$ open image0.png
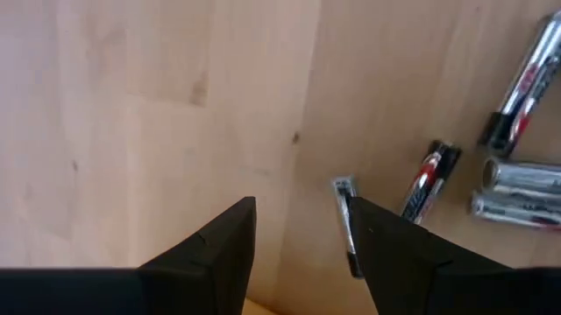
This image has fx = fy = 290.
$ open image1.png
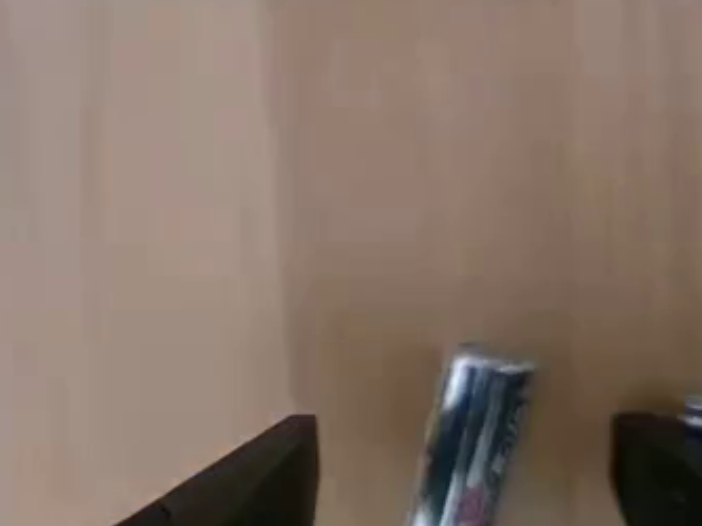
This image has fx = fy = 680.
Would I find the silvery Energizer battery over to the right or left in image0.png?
Right
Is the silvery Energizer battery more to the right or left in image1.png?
Right
